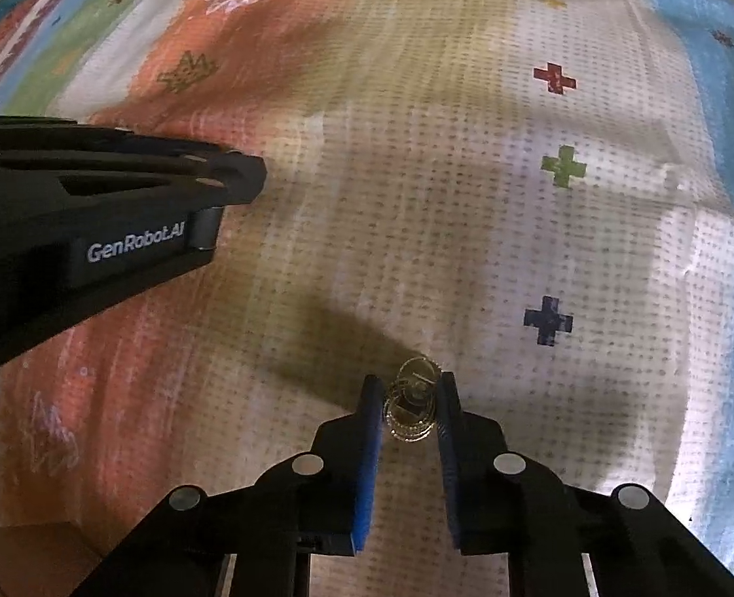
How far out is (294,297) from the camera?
0.14 metres

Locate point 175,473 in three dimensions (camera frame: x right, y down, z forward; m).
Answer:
(-0.070, 0.062, 0.124)

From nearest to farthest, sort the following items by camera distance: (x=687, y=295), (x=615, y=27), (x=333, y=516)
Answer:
(x=333, y=516) < (x=687, y=295) < (x=615, y=27)

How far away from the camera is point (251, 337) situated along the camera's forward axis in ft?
0.44

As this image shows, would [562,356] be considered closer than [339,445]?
No

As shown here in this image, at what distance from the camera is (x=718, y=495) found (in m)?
0.09

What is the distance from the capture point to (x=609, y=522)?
0.06 m

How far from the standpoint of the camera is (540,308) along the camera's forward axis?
4.72 inches

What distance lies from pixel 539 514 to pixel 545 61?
176 mm

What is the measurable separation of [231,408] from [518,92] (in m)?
0.16

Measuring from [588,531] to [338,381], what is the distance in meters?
0.09

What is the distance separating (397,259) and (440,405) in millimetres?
51

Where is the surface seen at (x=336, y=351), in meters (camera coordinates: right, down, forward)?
(-0.010, 0.017, 0.128)

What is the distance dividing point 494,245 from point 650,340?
6.3 cm

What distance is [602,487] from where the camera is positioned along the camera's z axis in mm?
99

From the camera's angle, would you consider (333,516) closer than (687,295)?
Yes

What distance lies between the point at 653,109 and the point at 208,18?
250 millimetres

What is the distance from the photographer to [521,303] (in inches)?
4.78

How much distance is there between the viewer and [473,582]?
0.10m

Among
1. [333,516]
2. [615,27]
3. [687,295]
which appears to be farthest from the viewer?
[615,27]

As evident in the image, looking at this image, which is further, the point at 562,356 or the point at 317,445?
the point at 562,356

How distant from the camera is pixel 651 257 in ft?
0.37

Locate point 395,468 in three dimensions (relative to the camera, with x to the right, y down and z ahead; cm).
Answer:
(0.8, 5.2, 11.5)
